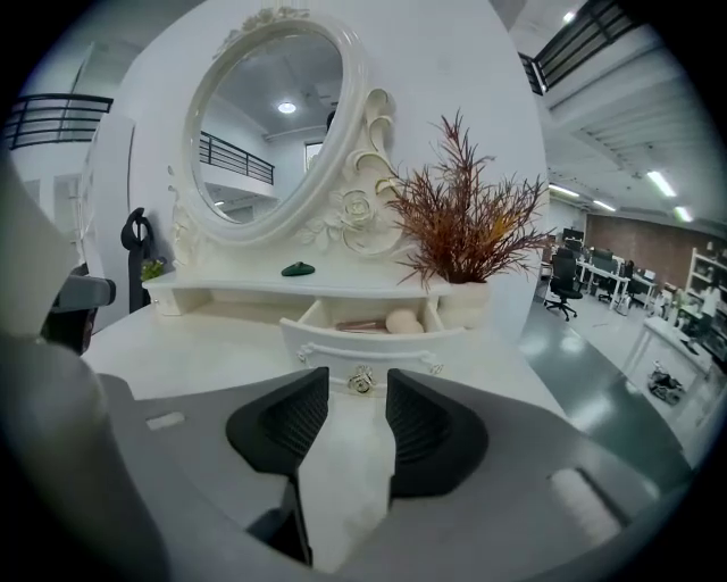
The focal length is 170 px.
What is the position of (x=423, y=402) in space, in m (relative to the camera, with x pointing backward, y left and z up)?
(-0.064, -0.026, -0.051)

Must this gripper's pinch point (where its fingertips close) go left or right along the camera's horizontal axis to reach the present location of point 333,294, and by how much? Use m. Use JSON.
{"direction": "left", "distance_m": 0.029}

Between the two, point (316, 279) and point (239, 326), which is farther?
point (239, 326)

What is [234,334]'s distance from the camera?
0.839ft

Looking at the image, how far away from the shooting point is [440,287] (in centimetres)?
19.6

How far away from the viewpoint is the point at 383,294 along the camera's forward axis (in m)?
0.195

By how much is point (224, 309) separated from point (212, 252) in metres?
0.149

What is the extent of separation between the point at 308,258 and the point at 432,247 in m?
0.231

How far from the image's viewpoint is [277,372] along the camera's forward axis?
18.9 centimetres

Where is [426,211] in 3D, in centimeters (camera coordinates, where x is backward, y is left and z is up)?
(-22.5, -9.0, 10.7)

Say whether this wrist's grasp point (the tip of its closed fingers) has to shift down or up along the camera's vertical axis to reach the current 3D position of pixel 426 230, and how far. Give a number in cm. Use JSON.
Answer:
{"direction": "up", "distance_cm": 13.4}

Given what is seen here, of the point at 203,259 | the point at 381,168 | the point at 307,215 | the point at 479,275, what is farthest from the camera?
the point at 203,259

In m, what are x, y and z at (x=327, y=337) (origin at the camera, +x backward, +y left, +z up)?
(-0.144, 0.031, -0.043)

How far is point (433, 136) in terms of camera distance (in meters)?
0.237

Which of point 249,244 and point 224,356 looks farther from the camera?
point 249,244

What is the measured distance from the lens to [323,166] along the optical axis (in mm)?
257

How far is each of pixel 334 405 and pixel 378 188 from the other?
1.046ft

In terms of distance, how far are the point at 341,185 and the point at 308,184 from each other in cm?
5.9

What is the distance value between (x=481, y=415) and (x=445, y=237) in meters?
0.214

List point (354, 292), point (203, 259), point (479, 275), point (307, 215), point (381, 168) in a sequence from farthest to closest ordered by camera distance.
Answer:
1. point (203, 259)
2. point (307, 215)
3. point (381, 168)
4. point (479, 275)
5. point (354, 292)

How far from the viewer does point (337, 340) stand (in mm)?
142

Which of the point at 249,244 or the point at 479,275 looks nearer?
the point at 479,275

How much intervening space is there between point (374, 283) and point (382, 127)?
270mm

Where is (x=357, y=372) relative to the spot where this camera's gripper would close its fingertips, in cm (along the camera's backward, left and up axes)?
(-4.2, -0.1, -2.5)

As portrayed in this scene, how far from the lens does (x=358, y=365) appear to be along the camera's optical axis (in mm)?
146

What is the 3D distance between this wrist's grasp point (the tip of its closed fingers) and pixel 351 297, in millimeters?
102

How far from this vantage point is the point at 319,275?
0.257 meters
